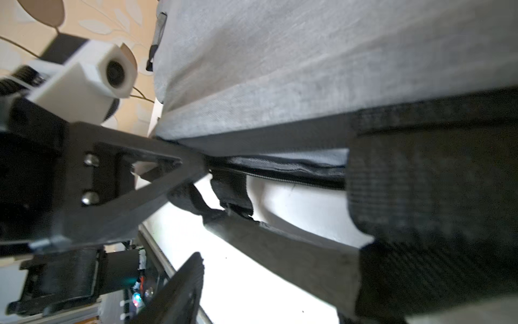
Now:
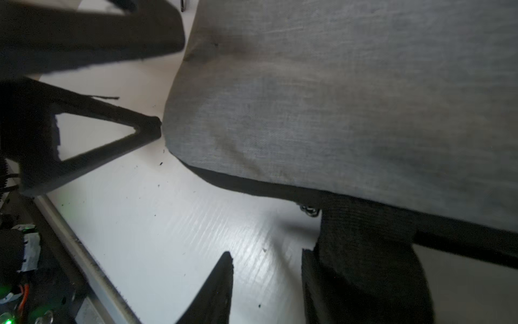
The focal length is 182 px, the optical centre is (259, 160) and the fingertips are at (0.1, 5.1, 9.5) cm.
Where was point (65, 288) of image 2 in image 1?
[156, 274]
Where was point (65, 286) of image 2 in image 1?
[156, 273]
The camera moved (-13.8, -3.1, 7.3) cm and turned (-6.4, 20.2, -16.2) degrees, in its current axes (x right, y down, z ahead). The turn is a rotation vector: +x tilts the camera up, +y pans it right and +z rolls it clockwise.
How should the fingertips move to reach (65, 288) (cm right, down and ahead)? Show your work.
Match in image 1: (156, 274)
Lens distortion: small, but non-square pixels can throw off triangulation
Estimated depth ~ 17.3 cm
Right of the camera ~ -18.5 cm
Down from the camera ~ 11.4 cm
From the fingertips = (right, down, depth) - fingertips = (-18.5, 11.4, 17.3) - (0.1, 5.1, 9.5) = (-18.6, 6.3, 7.8) cm
Between the fingers? no
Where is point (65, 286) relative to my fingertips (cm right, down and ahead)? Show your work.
Match in image 1: (156, 273)
Lens distortion: small, but non-square pixels can throw off triangulation
Estimated depth ~ 17.4 cm
Right of the camera ~ -18.6 cm
Down from the camera ~ 11.3 cm
From the fingertips = (right, down, depth) - fingertips = (-18.6, 11.3, 17.4) - (0.1, 5.1, 9.5) = (-18.7, 6.2, 7.9) cm
Between the fingers? no
